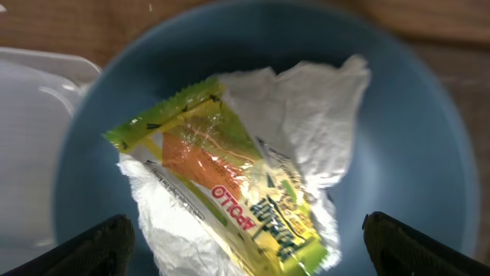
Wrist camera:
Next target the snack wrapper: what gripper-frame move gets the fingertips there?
Left 11 mm, up 5 mm, forward 36 mm
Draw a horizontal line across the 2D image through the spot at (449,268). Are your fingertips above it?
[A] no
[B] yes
[B]
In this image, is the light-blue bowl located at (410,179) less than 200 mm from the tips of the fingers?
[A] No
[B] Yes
[B]
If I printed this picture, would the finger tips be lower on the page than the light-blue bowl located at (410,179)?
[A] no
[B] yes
[B]
